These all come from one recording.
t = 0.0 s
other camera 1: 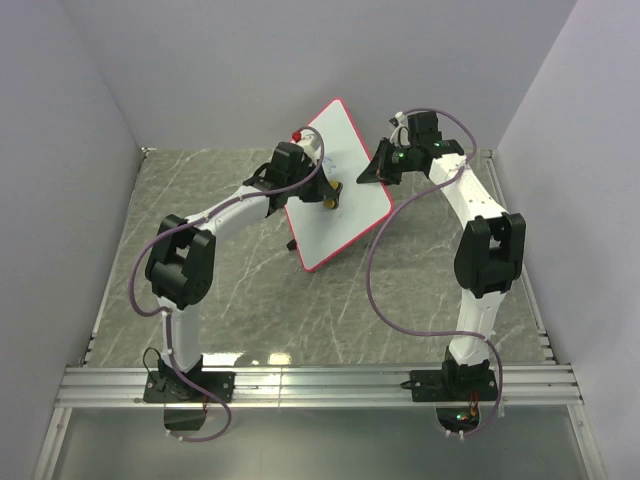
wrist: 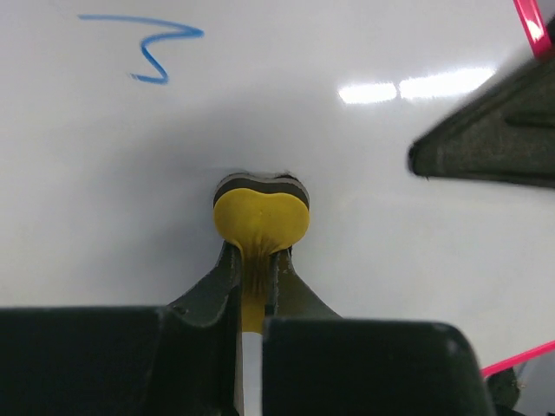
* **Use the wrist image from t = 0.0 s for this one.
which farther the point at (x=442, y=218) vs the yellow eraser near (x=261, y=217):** point at (x=442, y=218)
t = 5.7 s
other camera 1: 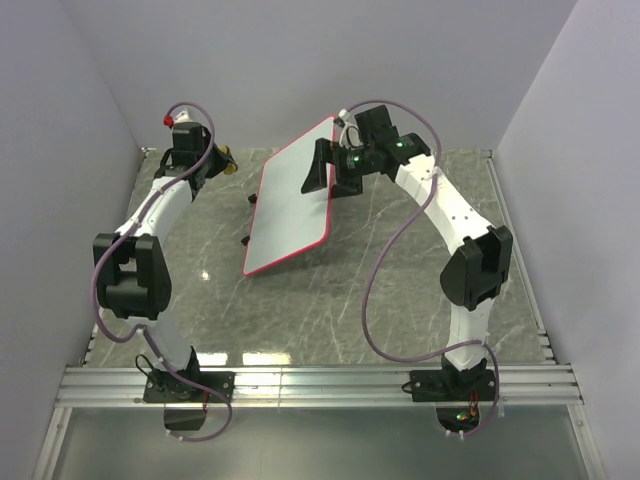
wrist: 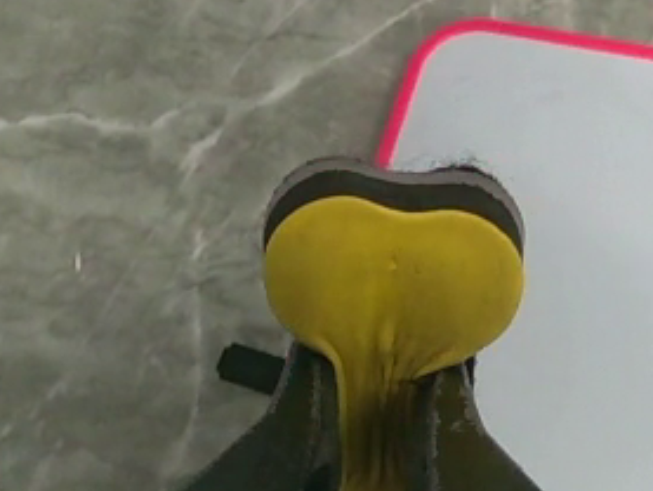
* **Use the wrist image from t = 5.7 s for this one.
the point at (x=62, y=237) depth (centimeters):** 31.1
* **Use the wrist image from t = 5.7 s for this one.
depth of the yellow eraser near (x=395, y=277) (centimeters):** 12.2
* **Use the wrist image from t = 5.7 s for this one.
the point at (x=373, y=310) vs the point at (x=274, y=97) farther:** point at (x=274, y=97)
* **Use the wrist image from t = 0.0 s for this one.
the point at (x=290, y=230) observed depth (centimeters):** 12.5
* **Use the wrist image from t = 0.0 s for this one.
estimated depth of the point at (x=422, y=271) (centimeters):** 15.4
